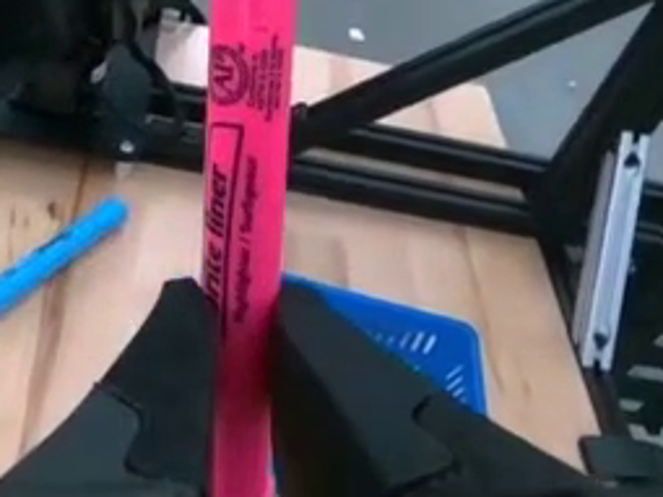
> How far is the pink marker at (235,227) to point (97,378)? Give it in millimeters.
376 millimeters
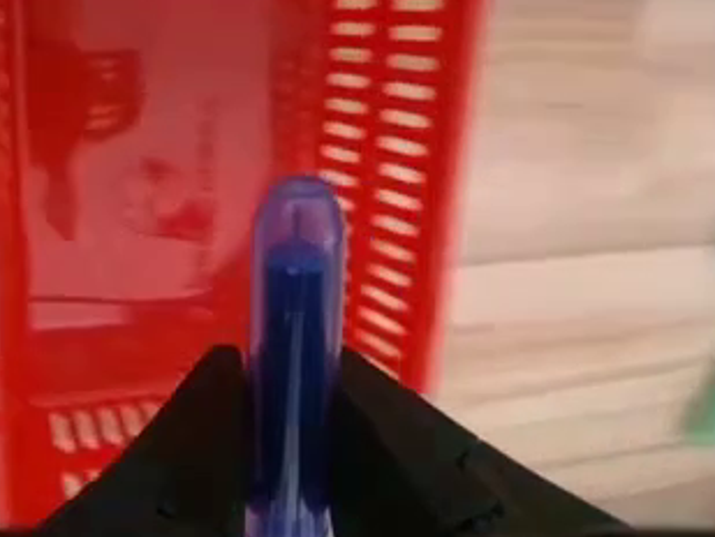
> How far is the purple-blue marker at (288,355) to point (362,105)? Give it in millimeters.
132 millimeters
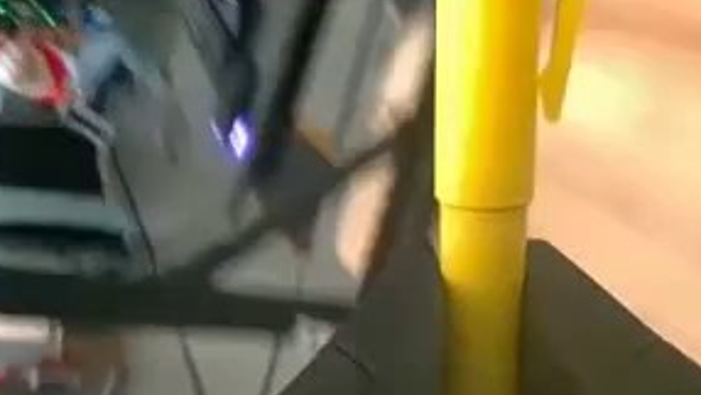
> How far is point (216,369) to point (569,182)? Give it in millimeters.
3616 millimeters
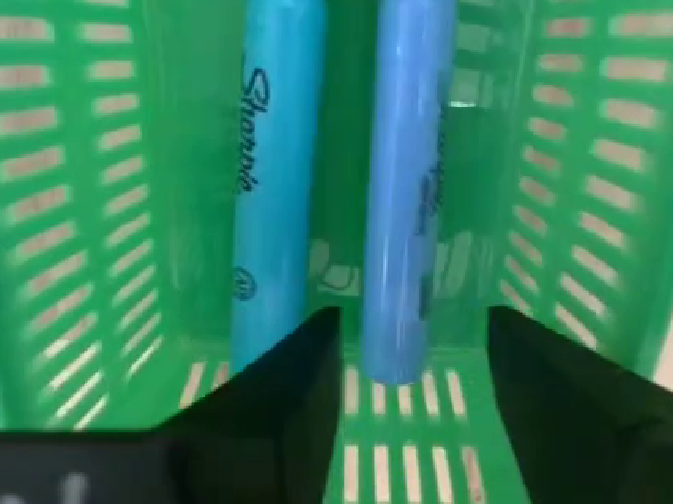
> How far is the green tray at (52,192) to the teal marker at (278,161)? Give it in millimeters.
40 millimeters
